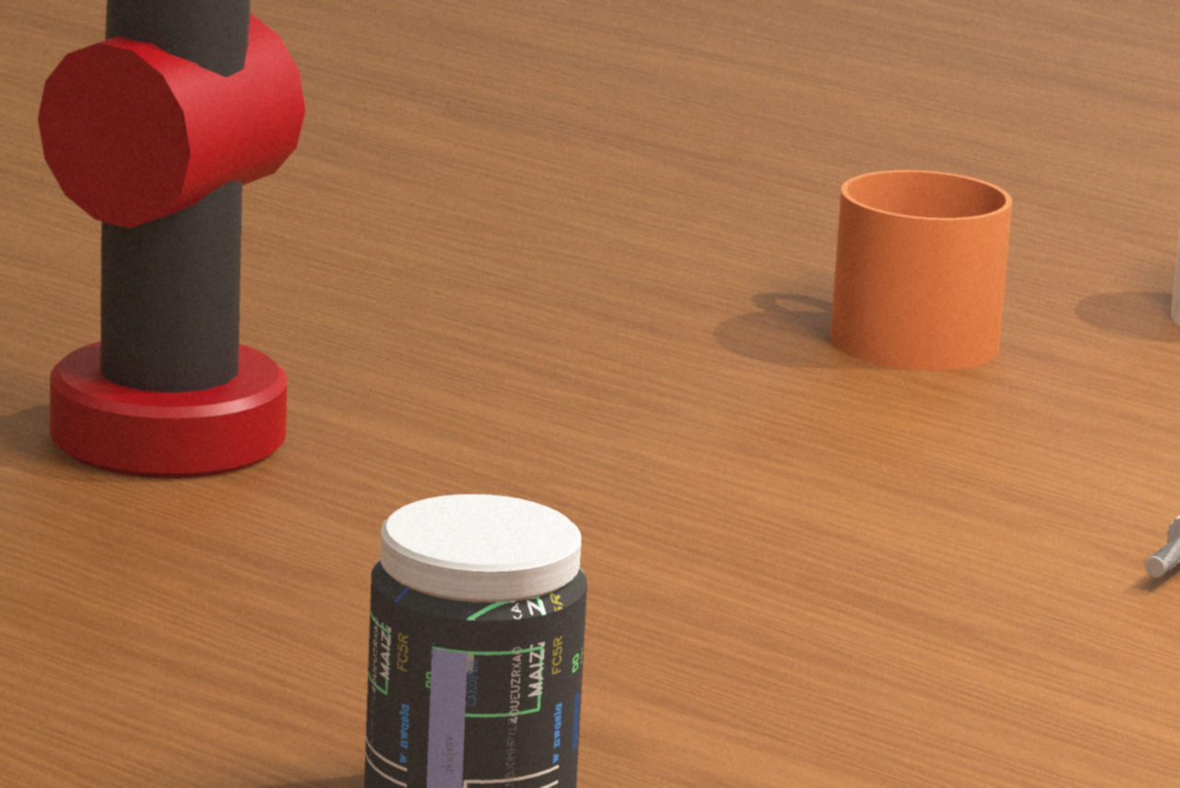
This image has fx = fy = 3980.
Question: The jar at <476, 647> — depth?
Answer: Looking through the camera, the jar at <476, 647> is about 1.45 m away.

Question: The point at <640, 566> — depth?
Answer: Looking through the camera, the point at <640, 566> is about 1.76 m away.

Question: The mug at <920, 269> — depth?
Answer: Looking through the camera, the mug at <920, 269> is about 2.01 m away.

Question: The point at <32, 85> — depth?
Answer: Looking through the camera, the point at <32, 85> is about 2.46 m away.

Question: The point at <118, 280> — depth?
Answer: Looking through the camera, the point at <118, 280> is about 1.83 m away.

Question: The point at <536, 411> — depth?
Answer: Looking through the camera, the point at <536, 411> is about 1.94 m away.

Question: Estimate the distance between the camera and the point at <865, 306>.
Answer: The image puts the point at <865, 306> at a depth of 2.03 m.

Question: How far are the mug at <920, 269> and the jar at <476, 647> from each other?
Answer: The distance of the mug at <920, 269> from the jar at <476, 647> is about 0.62 m.

